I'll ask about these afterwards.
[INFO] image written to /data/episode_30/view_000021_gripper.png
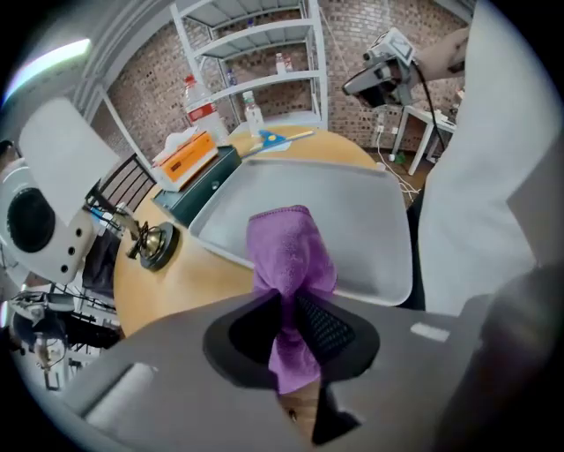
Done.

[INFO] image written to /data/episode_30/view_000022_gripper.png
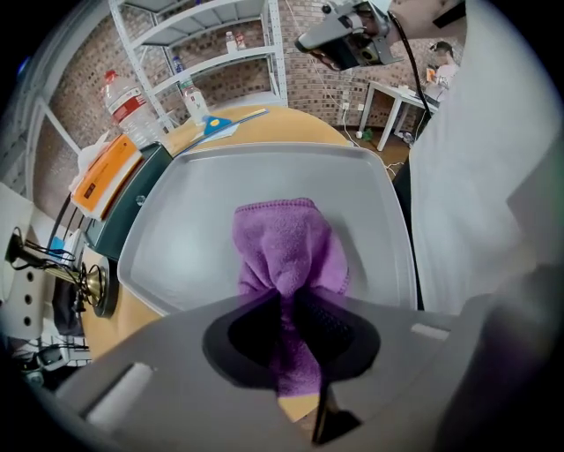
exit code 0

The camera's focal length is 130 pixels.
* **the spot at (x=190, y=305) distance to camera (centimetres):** 12.1
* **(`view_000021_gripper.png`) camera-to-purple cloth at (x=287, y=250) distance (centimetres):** 10.0
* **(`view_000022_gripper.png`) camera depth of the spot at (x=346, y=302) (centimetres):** 7.1
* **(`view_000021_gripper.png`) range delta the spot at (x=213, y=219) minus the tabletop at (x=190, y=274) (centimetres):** 5.4
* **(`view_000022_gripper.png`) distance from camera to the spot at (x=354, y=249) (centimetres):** 12.7
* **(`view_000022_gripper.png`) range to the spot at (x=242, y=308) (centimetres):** 6.5
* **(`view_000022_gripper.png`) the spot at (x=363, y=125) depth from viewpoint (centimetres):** 131.8
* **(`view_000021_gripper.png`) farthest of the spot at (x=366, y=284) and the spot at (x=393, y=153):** spot at (x=393, y=153)
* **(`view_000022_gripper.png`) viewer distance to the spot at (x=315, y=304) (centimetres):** 7.3
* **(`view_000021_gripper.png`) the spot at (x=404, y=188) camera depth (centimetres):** 107.1
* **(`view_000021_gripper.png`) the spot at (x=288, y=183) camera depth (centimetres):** 28.8
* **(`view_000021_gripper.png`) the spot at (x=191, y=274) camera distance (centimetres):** 21.5
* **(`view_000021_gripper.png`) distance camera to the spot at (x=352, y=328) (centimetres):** 4.6
